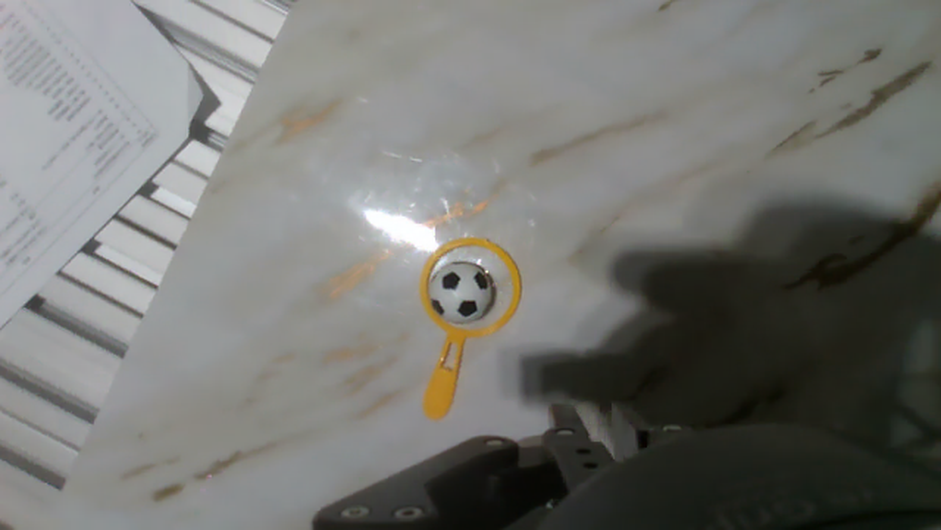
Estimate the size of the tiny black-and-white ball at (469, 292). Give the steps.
Physical size ≈ 3.6 cm
Edge pixels: (430, 292), (494, 292)
Size in the image = 494 - 430 = 64 px
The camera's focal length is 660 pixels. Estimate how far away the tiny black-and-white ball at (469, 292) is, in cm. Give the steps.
Depth = focal length × physical size / size in the image = 660 × 3.6 / 64 = 37.1 cm
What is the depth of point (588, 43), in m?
0.393
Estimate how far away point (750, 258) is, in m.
0.394
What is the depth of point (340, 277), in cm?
39.8
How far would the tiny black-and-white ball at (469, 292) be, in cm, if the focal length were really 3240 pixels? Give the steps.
Depth = focal length × physical size / size in the image = 3240 × 3.6 / 64 = 182.2 cm
